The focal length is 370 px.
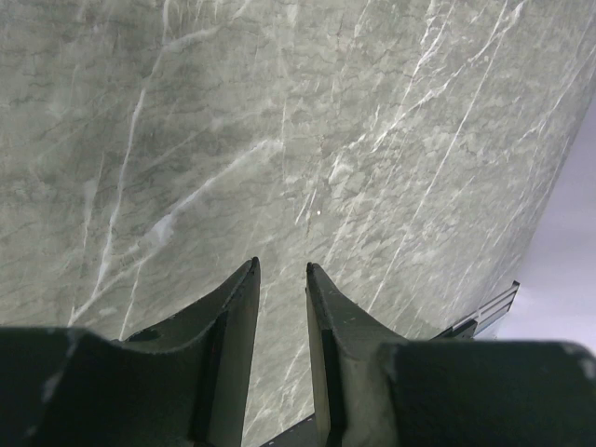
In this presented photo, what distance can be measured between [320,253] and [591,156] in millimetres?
604

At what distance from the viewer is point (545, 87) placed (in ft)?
1.497

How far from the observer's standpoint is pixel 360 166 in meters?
0.292

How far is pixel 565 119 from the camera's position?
0.555 meters

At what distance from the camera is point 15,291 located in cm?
17.1

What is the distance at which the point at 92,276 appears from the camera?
191 mm

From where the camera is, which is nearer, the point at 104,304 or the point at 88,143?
the point at 88,143

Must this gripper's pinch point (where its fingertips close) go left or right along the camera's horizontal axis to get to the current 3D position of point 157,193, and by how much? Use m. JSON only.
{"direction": "left", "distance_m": 0.069}

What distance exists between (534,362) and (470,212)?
0.477m

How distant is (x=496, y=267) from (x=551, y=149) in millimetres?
210

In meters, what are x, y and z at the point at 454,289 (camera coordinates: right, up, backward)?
(0.235, -0.094, -0.540)

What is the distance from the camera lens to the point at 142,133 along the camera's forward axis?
0.179 m

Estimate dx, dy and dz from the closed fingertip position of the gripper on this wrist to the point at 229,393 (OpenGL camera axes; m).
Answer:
(-0.011, -0.024, 0.059)

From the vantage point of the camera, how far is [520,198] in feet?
1.846

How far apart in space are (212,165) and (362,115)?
0.124m

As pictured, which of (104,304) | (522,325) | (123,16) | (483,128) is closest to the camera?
(123,16)

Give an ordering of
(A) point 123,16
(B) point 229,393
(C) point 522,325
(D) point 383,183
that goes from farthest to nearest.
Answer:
(C) point 522,325 > (D) point 383,183 > (A) point 123,16 > (B) point 229,393

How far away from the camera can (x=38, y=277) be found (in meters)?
0.175

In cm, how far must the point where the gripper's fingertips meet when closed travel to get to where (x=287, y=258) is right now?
13.3

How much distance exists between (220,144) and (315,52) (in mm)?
83

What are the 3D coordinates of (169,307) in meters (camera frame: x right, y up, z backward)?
(-0.081, -0.052, -0.231)

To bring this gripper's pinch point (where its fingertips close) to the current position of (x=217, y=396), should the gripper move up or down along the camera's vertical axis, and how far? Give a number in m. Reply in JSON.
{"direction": "down", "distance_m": 0.019}

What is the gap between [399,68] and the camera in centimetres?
27.5

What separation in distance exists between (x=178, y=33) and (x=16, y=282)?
0.141m

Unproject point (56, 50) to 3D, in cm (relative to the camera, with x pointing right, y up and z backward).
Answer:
(-9.7, 7.1, -14.6)

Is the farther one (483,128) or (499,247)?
(499,247)

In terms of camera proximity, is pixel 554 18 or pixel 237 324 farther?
pixel 554 18
